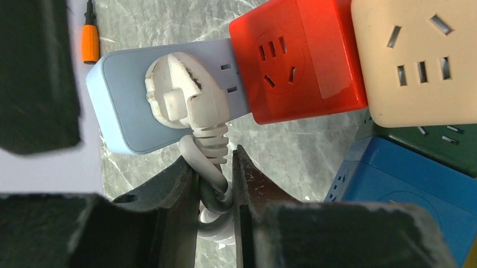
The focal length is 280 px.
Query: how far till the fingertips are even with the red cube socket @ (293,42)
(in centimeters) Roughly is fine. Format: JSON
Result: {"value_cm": 2}
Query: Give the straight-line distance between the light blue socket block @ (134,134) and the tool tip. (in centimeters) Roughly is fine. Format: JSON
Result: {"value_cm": 5}
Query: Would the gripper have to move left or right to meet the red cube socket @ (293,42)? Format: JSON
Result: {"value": "right"}
